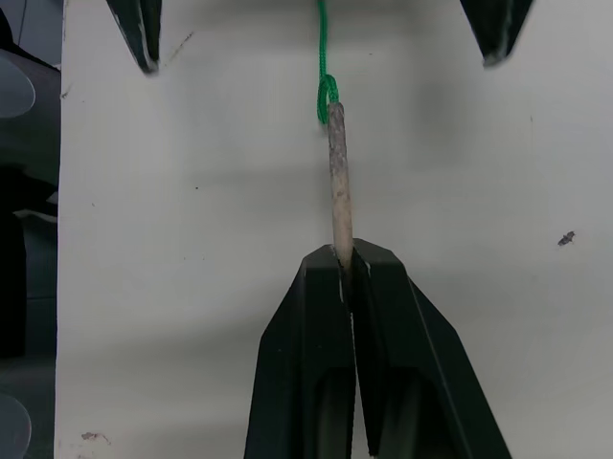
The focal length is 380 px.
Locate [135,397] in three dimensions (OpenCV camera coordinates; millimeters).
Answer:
(-48, 48, 105)

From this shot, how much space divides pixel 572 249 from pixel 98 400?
15.6 cm

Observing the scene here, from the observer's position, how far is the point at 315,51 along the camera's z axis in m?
0.14

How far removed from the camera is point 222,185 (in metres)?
0.13

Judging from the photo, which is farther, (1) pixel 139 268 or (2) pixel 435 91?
(2) pixel 435 91

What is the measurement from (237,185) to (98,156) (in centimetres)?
4.9

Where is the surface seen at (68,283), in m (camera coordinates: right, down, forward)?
(-0.073, 0.017, 0.114)

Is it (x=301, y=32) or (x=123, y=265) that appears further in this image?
(x=301, y=32)

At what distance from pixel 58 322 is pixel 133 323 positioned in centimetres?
2.2

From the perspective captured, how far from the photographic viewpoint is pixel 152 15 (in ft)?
0.24

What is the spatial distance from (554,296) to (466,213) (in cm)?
3.8

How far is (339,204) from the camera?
97 millimetres

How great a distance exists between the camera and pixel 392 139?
132 millimetres

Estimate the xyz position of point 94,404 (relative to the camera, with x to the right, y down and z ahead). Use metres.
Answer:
(-0.060, 0.050, 0.104)

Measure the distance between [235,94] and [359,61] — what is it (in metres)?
0.05

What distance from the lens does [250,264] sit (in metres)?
0.12

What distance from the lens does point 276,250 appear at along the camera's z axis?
0.12 metres

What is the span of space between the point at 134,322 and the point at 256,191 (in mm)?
55

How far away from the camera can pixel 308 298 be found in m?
0.07

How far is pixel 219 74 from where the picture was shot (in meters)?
0.14

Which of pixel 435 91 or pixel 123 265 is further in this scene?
pixel 435 91
